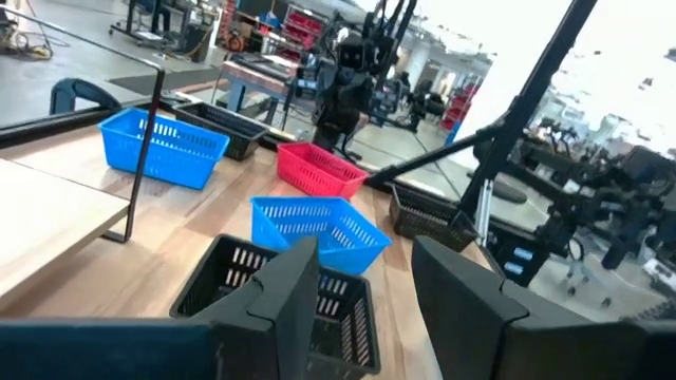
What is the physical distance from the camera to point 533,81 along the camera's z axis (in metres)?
0.70

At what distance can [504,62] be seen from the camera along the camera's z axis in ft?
9.83

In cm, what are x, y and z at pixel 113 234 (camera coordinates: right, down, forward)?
(-23.3, 4.3, 34.8)

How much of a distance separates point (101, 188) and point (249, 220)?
0.597 ft

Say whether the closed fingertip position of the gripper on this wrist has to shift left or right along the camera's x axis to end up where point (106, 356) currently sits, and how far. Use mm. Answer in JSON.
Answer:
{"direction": "left", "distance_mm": 34}

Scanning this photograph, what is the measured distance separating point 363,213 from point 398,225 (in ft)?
0.24

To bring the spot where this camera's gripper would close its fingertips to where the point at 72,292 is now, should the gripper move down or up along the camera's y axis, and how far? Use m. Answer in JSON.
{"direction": "down", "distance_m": 0.063}

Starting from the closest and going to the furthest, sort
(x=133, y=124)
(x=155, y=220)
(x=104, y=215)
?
(x=104, y=215) → (x=155, y=220) → (x=133, y=124)

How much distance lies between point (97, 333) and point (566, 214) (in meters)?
0.97

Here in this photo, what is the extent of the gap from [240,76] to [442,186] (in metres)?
1.31

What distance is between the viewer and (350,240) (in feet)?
1.59

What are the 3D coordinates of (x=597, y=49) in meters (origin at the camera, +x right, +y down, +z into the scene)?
(2.324, -1.306, 3.060)

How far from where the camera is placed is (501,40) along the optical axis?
9.701 feet

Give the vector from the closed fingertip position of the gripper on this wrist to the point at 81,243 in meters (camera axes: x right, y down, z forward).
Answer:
(-0.219, 0.021, 0.164)

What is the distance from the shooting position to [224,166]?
1.975ft

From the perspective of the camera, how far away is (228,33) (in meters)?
3.99

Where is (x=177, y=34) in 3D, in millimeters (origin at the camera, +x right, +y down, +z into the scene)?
(-1981, -1940, 4136)

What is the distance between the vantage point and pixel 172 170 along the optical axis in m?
0.47

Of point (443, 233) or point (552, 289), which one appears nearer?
point (443, 233)

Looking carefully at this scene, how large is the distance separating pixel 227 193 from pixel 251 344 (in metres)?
0.50

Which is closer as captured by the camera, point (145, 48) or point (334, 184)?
point (334, 184)

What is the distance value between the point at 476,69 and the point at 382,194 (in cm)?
276.5

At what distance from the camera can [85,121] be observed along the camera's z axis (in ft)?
1.75

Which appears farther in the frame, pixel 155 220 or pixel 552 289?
pixel 552 289

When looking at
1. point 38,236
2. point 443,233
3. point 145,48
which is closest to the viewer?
point 38,236

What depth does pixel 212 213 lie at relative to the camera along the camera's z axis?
1.495 ft

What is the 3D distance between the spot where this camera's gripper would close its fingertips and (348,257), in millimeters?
294
